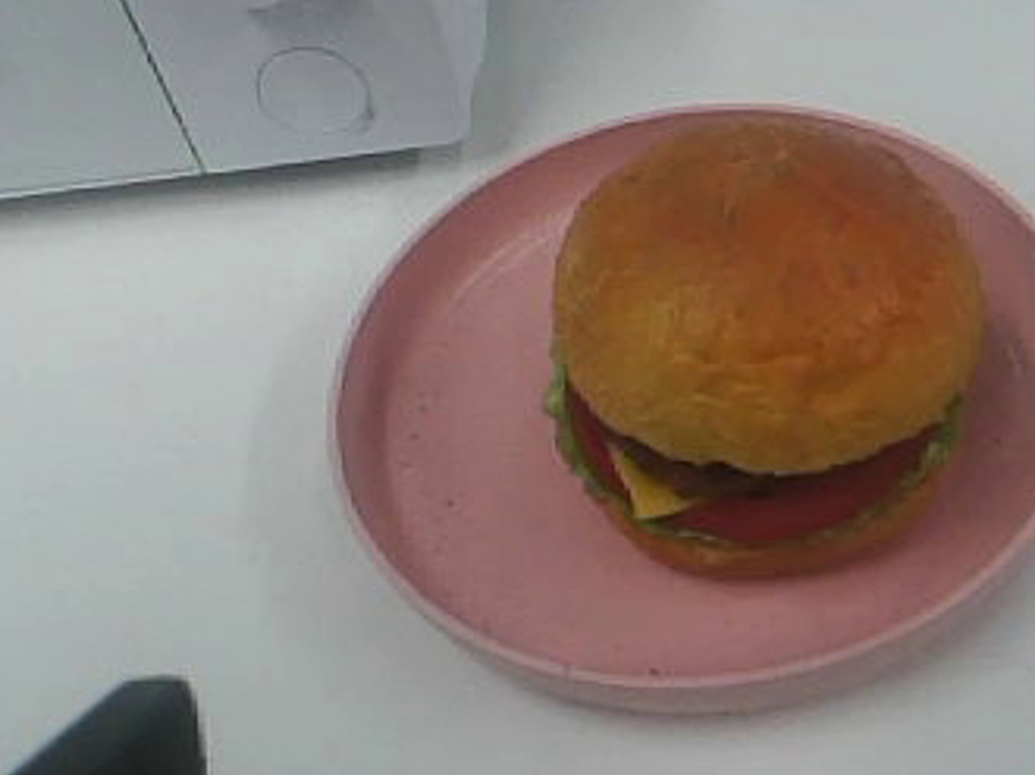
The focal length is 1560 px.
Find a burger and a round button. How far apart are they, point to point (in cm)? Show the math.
Burger: at (766, 287), depth ≈ 34.1 cm
Round button: at (315, 92), depth ≈ 49.8 cm
Gap across the image ≈ 14.6 cm
Depth gap = 49.8 - 34.1 = 15.7 cm
Total distance = √(gap across the image² + depth gap²) = √(14.6² + 15.7²) = 21.4 cm
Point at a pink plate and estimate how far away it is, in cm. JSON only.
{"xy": [468, 506], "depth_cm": 43.0}
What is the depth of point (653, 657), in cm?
39.5
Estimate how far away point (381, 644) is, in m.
0.42
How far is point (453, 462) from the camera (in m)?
0.44
